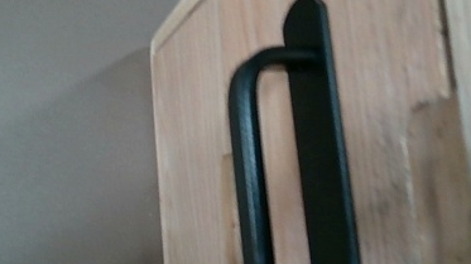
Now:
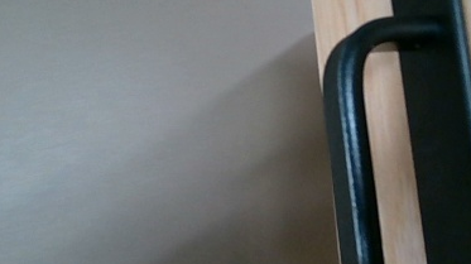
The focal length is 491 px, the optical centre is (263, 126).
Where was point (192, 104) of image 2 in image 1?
[5, 115]
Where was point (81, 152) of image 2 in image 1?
out of view
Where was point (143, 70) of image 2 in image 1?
out of view
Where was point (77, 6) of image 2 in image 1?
out of view
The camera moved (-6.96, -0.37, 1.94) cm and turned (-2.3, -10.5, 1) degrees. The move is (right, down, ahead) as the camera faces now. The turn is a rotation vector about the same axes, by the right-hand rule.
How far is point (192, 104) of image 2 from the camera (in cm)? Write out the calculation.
Same point in image 1: (5, 115)
Lens distortion: small
Without the rotation = (5, 115) rotated by (2.3, 10.5, -1) degrees = (110, 100)
Disparity in x = 110 - 192 = -82 px
Pixels from centre = 110 - 263 = -153 px
Depth = (focal length · move right - pixels from centre · move ahead) / disparity = (491 · (-6.96) - (-153) · 1.94) / (-82) = (-3417.36 - (-296.82)) / (-82) = -3120.54 / (-82) = 38.1 cm
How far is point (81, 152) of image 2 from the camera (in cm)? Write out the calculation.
Same point in image 1: out of view, so can't triangulate
Depth by eye ≈ 34.7 cm
